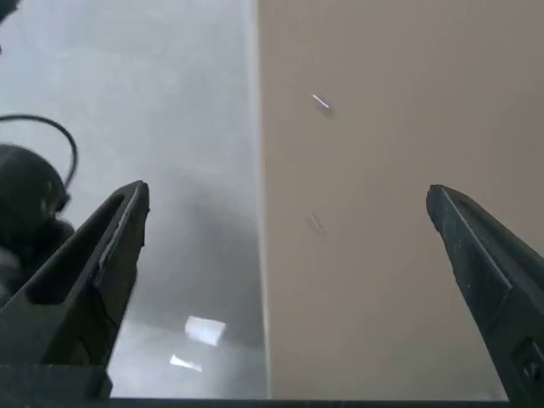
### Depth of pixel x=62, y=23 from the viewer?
0.468 metres

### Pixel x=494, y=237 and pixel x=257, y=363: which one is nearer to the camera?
pixel x=494, y=237

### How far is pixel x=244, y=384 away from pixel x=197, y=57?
0.678 metres

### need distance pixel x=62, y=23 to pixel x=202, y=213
0.336 metres

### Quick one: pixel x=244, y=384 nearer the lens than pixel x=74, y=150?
nope

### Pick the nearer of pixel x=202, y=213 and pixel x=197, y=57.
pixel x=197, y=57

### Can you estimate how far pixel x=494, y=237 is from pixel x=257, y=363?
0.827 metres

